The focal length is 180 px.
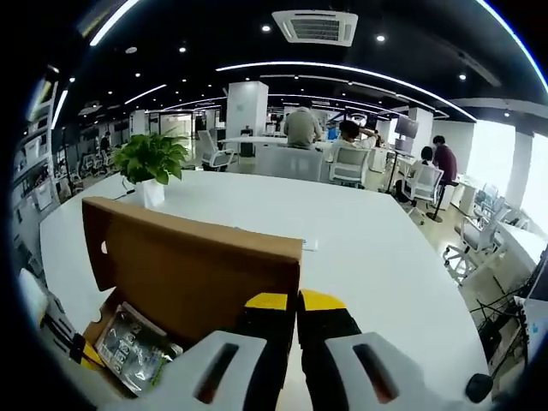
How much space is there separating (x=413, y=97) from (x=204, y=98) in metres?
6.889

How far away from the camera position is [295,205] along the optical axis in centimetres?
74.0

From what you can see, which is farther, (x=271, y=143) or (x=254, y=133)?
(x=254, y=133)

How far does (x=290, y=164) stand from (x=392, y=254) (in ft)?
3.199

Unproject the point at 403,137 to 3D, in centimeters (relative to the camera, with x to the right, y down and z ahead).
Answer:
(222.1, -138.8, 275.8)

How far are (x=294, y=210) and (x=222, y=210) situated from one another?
281mm

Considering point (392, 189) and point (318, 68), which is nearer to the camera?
point (392, 189)

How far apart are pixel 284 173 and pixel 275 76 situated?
4.715 m

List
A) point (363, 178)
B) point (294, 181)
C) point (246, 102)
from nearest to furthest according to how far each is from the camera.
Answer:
point (294, 181) → point (363, 178) → point (246, 102)

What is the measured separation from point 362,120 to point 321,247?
312.1cm

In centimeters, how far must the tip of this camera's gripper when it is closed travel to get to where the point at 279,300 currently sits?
4.2

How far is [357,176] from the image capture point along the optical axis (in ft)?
7.610

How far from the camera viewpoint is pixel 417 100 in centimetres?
385.5

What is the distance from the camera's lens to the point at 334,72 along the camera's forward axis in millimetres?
3681

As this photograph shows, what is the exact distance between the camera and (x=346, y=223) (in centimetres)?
64.0

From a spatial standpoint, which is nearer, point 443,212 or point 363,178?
point 363,178

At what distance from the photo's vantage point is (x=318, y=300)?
0.089 meters

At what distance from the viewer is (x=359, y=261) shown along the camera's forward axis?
454 millimetres

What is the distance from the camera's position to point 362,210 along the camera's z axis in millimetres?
754

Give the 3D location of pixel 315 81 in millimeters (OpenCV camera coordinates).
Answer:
(869, -4066, 4656)

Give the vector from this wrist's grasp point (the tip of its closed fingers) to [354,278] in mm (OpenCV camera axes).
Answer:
(149, 113, 270)

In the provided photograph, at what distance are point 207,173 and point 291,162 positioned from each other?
1.956 ft

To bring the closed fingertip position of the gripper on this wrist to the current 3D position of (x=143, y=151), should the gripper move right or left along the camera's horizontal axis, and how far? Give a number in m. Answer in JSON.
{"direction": "left", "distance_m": 0.576}

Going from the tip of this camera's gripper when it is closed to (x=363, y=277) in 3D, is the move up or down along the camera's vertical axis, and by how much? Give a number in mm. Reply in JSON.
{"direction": "down", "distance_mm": 115}

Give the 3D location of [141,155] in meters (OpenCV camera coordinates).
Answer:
(-0.569, -0.211, 0.506)

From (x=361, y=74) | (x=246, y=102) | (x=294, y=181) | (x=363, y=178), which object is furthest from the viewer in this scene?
(x=246, y=102)

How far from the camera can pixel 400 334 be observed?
0.244 metres
